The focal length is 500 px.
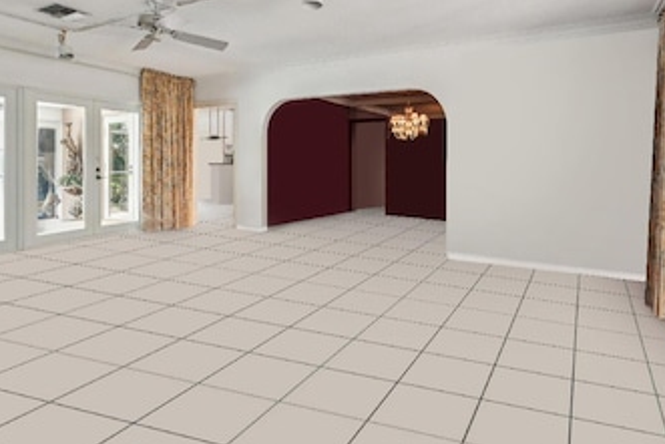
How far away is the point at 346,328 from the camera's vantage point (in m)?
3.56

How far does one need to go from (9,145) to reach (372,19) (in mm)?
4483

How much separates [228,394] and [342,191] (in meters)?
7.96

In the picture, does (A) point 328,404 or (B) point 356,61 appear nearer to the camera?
(A) point 328,404

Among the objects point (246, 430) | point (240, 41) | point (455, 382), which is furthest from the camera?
point (240, 41)

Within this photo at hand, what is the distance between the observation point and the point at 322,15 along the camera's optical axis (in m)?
4.47

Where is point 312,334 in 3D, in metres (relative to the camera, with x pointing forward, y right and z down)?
(3.42, -0.15, 0.72)

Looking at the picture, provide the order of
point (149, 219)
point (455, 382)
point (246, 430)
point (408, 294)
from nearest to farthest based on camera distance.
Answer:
point (246, 430) < point (455, 382) < point (408, 294) < point (149, 219)

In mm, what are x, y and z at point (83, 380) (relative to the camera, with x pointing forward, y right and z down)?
(2651, -1326, 817)

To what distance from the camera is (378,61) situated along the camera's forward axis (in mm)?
6219

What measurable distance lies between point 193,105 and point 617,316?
6.49 m

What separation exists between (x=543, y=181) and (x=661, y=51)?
68.2 inches

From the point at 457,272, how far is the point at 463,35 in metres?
2.54

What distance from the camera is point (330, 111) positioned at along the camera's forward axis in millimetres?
9675

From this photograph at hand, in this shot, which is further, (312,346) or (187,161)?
(187,161)

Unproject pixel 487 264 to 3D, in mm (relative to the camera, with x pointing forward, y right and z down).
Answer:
(5751, 1689, 421)

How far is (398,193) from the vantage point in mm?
10012

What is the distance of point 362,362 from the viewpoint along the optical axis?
3.01 m

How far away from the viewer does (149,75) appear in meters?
7.15

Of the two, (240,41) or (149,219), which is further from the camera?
(149,219)

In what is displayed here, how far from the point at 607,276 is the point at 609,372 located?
255 cm

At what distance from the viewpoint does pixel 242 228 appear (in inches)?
311

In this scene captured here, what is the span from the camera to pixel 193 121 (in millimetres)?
7895
